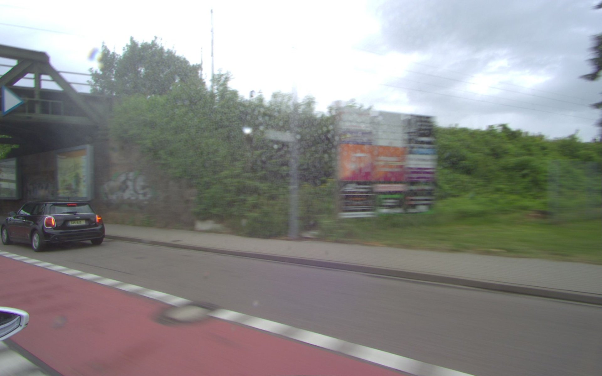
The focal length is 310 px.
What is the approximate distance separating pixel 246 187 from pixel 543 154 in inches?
1063

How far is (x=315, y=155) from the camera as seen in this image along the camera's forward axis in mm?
16409

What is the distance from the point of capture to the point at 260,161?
45.4 ft

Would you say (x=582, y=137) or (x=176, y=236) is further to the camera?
(x=582, y=137)

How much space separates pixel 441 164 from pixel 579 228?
10106 mm

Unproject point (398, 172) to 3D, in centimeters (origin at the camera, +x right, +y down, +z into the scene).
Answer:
(329, -68, 1047)

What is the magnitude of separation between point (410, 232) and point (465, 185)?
8368 millimetres

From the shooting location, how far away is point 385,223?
10515mm

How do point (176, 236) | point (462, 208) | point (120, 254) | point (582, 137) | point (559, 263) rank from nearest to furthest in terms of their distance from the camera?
1. point (559, 263)
2. point (120, 254)
3. point (176, 236)
4. point (462, 208)
5. point (582, 137)

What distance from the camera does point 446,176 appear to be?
58.9 feet

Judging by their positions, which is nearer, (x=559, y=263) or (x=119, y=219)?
(x=559, y=263)

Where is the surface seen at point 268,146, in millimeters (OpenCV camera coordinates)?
(-1653, -2288, 15350)

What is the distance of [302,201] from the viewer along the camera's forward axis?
10867 mm

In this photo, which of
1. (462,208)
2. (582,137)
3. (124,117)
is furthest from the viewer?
(582,137)

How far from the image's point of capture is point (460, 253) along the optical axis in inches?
283

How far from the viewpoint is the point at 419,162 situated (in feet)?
35.3

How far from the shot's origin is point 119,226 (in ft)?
45.4

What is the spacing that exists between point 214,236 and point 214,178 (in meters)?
3.19

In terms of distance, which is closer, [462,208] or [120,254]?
[120,254]

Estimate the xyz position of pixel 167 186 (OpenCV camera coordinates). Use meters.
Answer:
(-5.74, -0.28, 13.18)

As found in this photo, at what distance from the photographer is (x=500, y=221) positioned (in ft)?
36.6

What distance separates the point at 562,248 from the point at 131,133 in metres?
16.1

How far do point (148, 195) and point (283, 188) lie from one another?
20.1 ft
